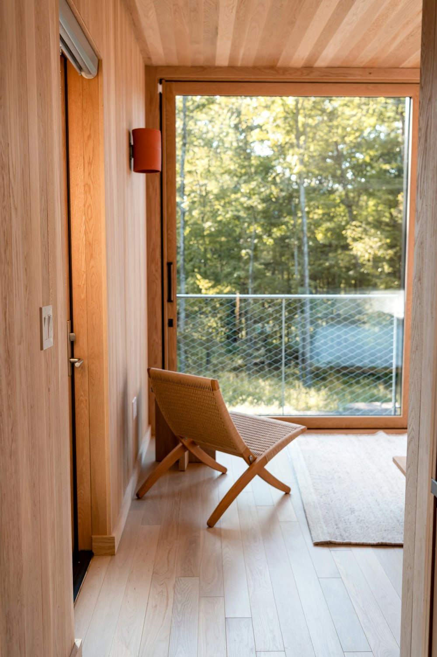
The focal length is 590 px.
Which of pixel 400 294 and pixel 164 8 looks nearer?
pixel 164 8

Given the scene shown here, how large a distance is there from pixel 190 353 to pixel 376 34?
2375mm

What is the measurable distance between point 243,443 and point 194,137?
90.6 inches

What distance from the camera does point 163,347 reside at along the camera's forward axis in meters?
4.24

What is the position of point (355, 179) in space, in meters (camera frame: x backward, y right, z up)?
(-4.18, 0.97, 1.06)

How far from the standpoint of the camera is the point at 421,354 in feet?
4.83

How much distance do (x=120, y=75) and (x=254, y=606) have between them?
243cm

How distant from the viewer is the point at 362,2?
2936mm

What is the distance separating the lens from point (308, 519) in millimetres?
2920

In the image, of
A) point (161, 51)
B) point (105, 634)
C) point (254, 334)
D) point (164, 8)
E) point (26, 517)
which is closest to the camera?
point (26, 517)

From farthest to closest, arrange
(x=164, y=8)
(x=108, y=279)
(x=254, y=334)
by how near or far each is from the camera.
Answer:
(x=254, y=334) → (x=164, y=8) → (x=108, y=279)

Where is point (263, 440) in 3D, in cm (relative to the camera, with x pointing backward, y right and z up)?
(-305, 23, -58)

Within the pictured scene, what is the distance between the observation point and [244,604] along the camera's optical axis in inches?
87.6

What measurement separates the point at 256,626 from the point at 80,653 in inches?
24.4

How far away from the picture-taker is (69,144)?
7.73 feet

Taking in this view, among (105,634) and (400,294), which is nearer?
(105,634)

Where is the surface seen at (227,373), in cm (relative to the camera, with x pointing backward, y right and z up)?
(-436, 7, -33)

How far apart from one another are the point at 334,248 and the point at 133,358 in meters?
1.74

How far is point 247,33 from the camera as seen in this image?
338 cm

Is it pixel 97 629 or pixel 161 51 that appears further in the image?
pixel 161 51

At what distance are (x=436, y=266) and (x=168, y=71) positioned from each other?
10.4ft

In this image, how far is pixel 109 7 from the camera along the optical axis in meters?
2.53

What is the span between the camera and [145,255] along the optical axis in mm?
4086
